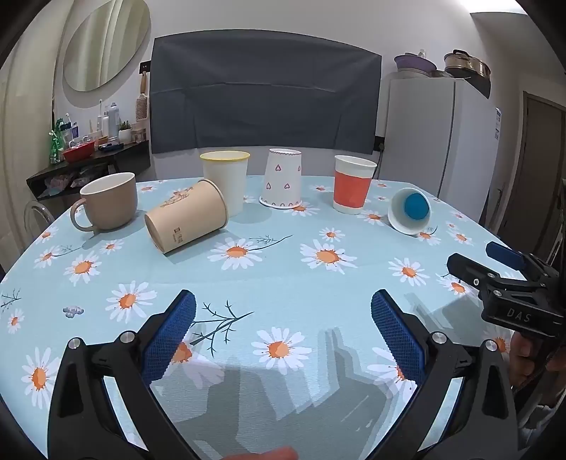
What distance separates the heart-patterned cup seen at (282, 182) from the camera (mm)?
Somewhere near 343 mm.
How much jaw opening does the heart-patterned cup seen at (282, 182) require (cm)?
That'd be about 6.1 cm.
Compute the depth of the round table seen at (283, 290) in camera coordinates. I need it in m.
Close to 0.196 m.
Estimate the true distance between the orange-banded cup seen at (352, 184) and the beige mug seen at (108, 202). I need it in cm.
Somewhere around 36.8 cm.
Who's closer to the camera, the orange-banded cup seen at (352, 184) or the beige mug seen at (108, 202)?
The beige mug, it seems.
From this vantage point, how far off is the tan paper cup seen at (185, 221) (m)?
0.221 m from the camera.
